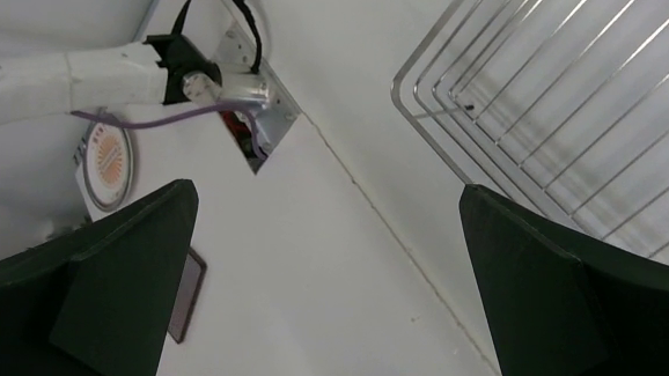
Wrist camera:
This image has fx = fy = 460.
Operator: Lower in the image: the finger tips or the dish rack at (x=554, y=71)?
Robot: the finger tips
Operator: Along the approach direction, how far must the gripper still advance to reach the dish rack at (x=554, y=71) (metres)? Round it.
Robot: 0.23
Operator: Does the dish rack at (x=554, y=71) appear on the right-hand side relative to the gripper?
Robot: yes
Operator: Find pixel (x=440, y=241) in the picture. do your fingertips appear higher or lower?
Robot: higher
